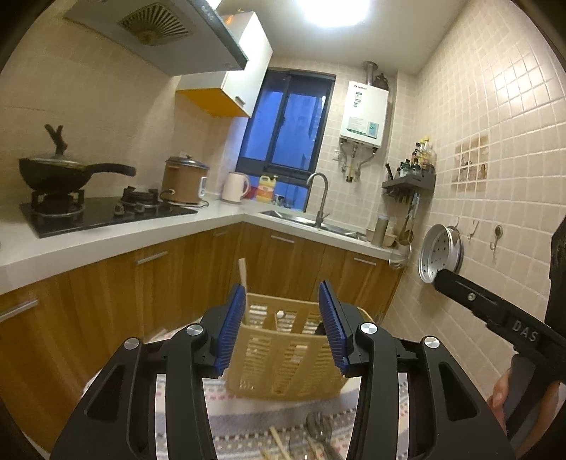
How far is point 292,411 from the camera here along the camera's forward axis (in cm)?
24.3

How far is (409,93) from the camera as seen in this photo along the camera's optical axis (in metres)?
1.338

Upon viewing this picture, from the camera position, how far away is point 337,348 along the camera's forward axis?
0.074 metres

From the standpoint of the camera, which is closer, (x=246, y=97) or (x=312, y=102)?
(x=246, y=97)

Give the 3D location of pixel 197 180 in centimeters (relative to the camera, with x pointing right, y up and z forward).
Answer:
(-47.3, 29.6, 111.0)

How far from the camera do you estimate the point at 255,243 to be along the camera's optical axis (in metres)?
1.302

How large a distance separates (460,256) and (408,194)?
0.738 meters

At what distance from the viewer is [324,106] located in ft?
5.576

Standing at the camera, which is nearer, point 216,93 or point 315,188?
point 216,93

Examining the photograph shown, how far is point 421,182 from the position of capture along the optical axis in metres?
0.988

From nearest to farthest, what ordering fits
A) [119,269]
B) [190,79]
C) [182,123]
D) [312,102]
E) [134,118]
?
[119,269]
[134,118]
[190,79]
[182,123]
[312,102]

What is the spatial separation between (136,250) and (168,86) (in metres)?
1.101

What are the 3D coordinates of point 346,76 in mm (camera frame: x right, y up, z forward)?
(573, 1451, 1550)

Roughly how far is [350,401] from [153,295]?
2.160 ft

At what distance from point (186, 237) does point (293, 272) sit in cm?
70.6

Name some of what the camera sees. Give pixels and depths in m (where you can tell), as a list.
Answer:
- wooden utensil [243, 279]
- striped cloth [247, 421]
- black pan [59, 173]
- tap [320, 217]: 1.598 m
- white counter [105, 241]: 0.384 m
- rice cooker [184, 180]: 1.057 m

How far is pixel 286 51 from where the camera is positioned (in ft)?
5.043

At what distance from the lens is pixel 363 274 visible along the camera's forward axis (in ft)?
3.981
